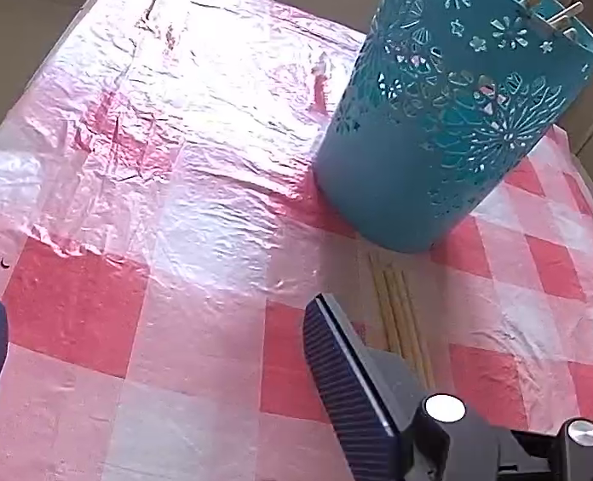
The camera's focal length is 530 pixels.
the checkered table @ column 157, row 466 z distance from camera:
0.171 meters
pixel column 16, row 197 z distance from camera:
0.209 meters
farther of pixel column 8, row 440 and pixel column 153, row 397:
pixel column 153, row 397
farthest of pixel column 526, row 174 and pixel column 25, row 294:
pixel column 526, row 174
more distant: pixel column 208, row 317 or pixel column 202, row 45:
pixel column 202, row 45
